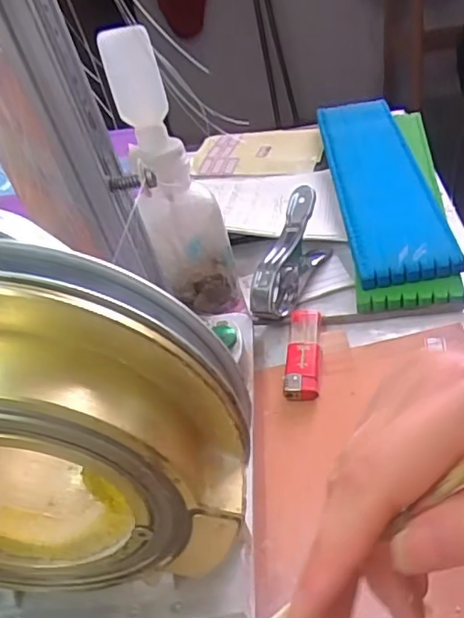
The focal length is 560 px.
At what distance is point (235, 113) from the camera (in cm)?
220.2

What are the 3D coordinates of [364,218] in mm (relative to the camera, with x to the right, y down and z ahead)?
(115, -74, 481)

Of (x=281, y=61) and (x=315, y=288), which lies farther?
(x=281, y=61)

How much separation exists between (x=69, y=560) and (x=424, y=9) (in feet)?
5.26

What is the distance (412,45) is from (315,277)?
1401mm

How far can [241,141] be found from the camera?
695mm

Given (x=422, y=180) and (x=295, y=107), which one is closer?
(x=422, y=180)

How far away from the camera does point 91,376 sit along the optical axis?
15.1cm

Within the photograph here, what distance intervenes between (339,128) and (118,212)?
37.0 centimetres

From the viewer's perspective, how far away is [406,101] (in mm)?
1840

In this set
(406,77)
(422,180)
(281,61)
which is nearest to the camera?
(422,180)

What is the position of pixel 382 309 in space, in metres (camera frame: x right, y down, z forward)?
(0.114, 0.002, 0.411)

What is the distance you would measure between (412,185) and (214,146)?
0.27 m

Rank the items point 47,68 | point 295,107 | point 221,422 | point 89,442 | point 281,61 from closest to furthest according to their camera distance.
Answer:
point 89,442, point 221,422, point 47,68, point 281,61, point 295,107

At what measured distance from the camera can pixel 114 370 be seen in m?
0.15

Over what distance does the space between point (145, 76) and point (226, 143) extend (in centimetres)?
30.1

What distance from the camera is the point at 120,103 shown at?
411mm

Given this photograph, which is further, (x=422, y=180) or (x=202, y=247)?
(x=422, y=180)

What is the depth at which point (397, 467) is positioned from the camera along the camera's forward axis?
14.6 cm

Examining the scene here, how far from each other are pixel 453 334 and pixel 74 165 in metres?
0.26

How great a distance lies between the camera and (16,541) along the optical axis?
0.574 feet

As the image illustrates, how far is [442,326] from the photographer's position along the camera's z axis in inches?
15.26

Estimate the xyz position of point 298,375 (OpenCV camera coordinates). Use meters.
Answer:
(0.046, 0.046, 0.367)
